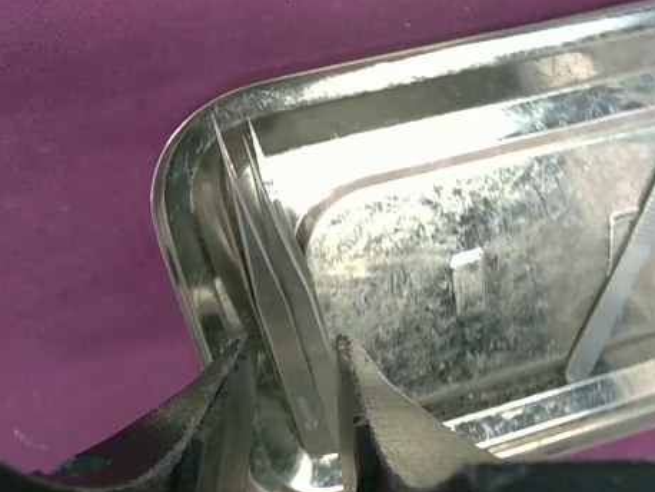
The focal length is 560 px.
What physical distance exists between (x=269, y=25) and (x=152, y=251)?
2.89 inches

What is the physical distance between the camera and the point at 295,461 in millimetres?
203

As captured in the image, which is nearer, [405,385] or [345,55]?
[345,55]

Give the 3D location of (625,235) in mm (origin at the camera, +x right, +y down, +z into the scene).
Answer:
(108, -4, 200)

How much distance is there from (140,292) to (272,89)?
0.241 feet

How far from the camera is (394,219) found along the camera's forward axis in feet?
0.588

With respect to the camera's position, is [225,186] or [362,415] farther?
[225,186]

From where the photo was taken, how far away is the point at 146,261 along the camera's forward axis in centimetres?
16.9

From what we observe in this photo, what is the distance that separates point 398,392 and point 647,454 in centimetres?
21.5

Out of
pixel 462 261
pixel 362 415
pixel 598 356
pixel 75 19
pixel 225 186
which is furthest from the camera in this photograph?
pixel 598 356

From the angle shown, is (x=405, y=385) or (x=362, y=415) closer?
(x=362, y=415)

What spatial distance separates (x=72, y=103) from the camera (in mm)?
147

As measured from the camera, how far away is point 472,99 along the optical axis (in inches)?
6.65

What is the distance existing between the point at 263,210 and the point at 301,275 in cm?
2.5

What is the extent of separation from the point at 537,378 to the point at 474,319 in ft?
0.139

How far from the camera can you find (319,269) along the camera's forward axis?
181 mm

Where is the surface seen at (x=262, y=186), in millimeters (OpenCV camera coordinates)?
(-19, -18, 166)

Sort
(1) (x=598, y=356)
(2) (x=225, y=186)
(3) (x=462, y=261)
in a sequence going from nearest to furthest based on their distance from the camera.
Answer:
(2) (x=225, y=186), (3) (x=462, y=261), (1) (x=598, y=356)

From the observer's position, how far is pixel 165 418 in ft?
0.299

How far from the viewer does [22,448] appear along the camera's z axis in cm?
18.5

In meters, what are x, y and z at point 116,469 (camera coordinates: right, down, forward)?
(-0.026, 0.027, 0.067)

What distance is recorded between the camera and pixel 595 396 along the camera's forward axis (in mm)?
226
